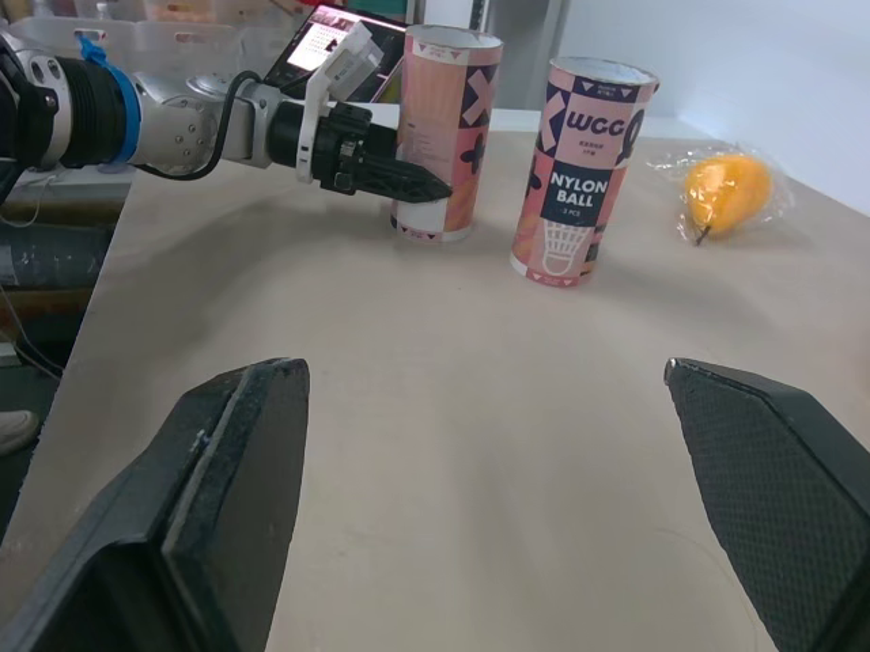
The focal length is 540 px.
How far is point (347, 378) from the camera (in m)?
0.29
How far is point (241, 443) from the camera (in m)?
0.07
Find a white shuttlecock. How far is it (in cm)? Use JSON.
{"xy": [563, 241], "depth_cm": 37.3}
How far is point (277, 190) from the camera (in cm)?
45.5
